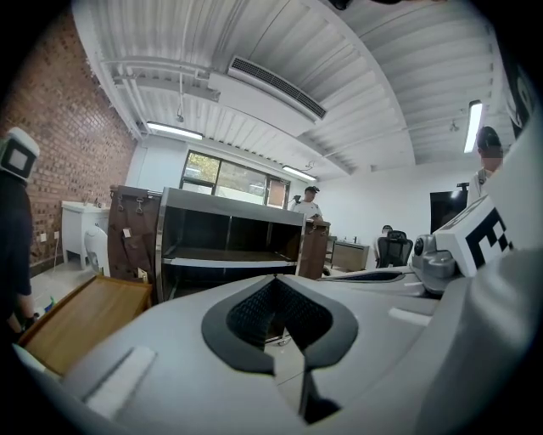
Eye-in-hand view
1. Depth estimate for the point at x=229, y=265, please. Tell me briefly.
About 0.59 metres.
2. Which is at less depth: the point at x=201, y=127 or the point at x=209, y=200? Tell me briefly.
The point at x=209, y=200 is the nearer one.
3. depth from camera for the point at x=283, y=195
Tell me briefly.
About 4.56 metres.
